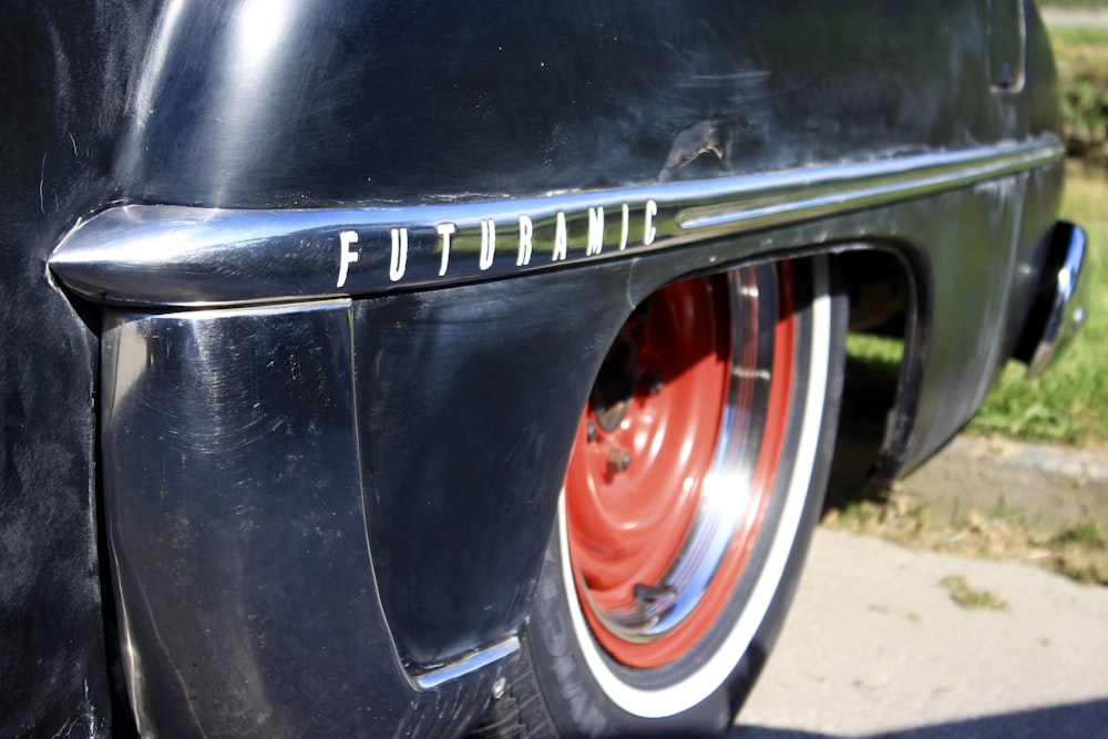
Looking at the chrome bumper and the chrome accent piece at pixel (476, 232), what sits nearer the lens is the chrome accent piece.
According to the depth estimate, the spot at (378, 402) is 1.78 m from the camera.
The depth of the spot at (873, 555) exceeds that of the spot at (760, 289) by 0.58 m.
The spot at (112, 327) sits 1.70 m from the camera.
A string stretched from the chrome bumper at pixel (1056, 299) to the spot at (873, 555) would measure 0.54 m.
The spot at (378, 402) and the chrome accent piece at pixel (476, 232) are 0.20 m apart.
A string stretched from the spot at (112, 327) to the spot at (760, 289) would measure 1.02 m.
